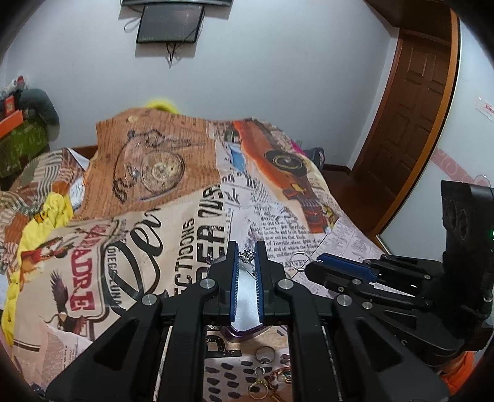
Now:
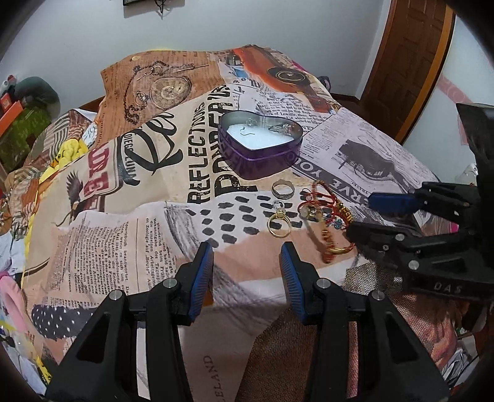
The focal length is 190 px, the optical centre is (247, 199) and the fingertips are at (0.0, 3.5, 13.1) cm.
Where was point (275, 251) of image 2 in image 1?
out of view
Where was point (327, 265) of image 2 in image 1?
out of view
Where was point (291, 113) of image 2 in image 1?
[285, 241]
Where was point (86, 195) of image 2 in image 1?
[73, 310]
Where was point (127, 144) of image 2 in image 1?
[110, 262]
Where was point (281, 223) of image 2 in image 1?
[260, 386]
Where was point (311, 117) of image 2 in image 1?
[305, 243]
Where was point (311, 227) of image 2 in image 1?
[285, 389]
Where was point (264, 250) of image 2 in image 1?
out of view
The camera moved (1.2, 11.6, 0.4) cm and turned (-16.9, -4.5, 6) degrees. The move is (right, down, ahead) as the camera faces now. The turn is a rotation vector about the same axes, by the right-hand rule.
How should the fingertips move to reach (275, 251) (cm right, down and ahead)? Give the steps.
In image 1: out of view, so can't triangulate
Depth by eye ≈ 13.1 cm
Right of the camera = (x - centre x) · depth / focal length = (275 - 247) · 13.1 / 190 = 1.9 cm
Down from the camera = (y - centre y) · depth / focal length = (251 - 199) · 13.1 / 190 = 3.6 cm
Offset = (right, down, depth) - fingertips = (1.9, 3.6, 13.1) - (0.0, 3.5, 13.1) = (1.9, 0.1, 0.0) cm
Would the fingertips close on that exact spot? maybe
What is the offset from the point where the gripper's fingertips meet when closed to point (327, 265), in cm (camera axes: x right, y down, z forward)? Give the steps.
In image 1: out of view, so can't triangulate
Depth by eye ≈ 12.0 cm
Right of the camera ≈ 5.7 cm
Down from the camera ≈ 4.7 cm
Offset = (right, down, depth) - fingertips = (5.7, 4.7, 12.0) - (0.0, 3.5, 13.1) = (5.7, 1.2, -1.1) cm
Would the fingertips close on that exact spot? no
